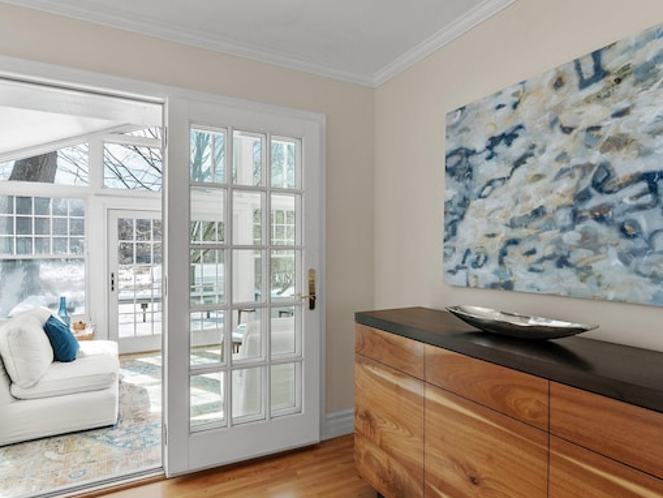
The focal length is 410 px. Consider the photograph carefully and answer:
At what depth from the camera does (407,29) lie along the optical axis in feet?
7.63

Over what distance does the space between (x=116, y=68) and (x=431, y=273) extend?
2.07 meters

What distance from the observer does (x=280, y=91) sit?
104 inches

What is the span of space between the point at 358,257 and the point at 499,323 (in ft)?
4.77

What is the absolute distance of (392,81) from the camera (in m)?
2.81

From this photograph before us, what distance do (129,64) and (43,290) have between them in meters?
3.68

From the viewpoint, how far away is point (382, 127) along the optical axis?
292 cm

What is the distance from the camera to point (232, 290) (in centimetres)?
246

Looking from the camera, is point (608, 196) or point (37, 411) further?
point (37, 411)

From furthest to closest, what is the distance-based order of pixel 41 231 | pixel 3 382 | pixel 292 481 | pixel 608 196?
pixel 41 231 > pixel 3 382 > pixel 292 481 > pixel 608 196

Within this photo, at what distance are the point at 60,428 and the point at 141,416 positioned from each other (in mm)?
537

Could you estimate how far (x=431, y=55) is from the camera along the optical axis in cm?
247

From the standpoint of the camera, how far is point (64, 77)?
2069mm

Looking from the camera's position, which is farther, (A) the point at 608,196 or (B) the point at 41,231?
(B) the point at 41,231

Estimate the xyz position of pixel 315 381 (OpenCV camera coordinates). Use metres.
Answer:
(-0.10, 0.85, 2.68)

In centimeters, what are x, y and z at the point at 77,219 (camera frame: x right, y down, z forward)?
(-304, -35, 495)

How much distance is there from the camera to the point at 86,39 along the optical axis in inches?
83.9

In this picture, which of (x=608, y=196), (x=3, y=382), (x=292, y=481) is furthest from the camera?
(x=3, y=382)

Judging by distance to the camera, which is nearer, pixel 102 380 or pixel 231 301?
pixel 231 301

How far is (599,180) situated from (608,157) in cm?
9

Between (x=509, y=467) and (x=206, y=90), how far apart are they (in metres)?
2.35

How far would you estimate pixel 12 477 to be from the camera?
2312 mm

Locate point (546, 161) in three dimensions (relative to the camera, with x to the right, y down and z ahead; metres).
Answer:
(0.91, -0.37, 1.76)
